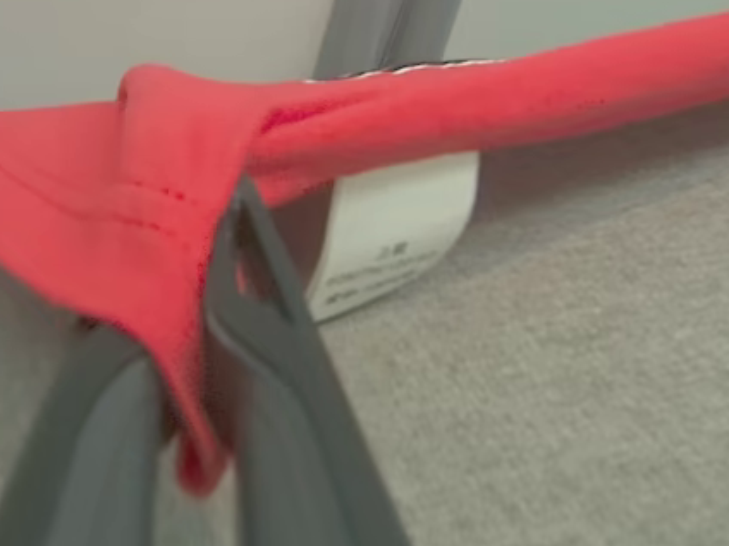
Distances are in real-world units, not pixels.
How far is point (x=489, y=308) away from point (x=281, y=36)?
around 16.3 inches

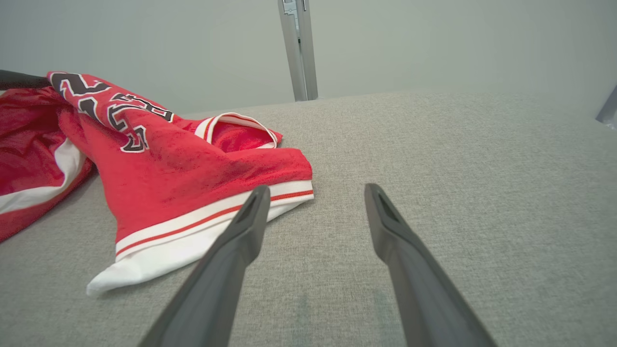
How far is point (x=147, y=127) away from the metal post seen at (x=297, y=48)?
around 21.4 inches

